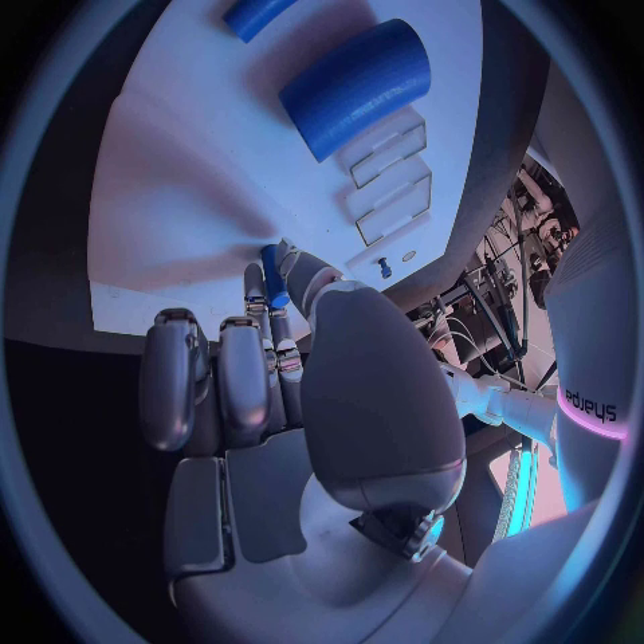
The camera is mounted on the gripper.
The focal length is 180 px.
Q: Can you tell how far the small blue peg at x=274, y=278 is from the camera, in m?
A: About 0.125m.
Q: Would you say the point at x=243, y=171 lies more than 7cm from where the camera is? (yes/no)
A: Yes.
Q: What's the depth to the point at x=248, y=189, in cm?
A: Roughly 9.7cm from the viewpoint.
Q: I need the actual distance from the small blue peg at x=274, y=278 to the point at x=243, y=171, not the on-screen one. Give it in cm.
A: Estimated: 6.1cm.
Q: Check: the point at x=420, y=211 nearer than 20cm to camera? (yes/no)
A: Yes.
